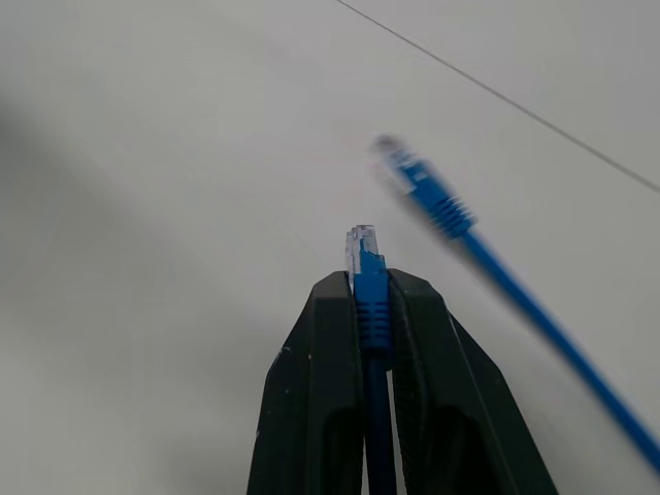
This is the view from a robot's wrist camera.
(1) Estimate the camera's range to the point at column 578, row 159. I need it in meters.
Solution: about 0.159 meters
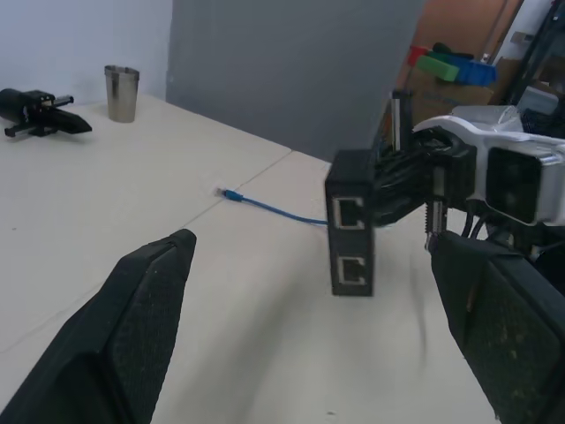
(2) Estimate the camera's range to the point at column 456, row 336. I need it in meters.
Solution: about 0.086 meters
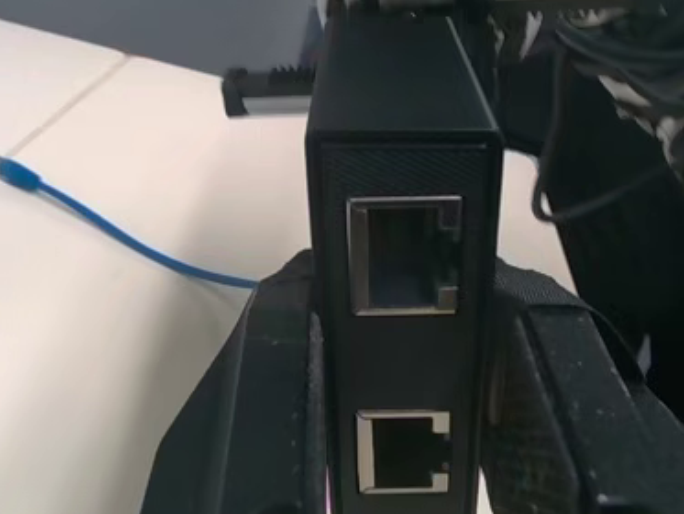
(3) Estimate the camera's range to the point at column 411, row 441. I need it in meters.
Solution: about 0.089 meters
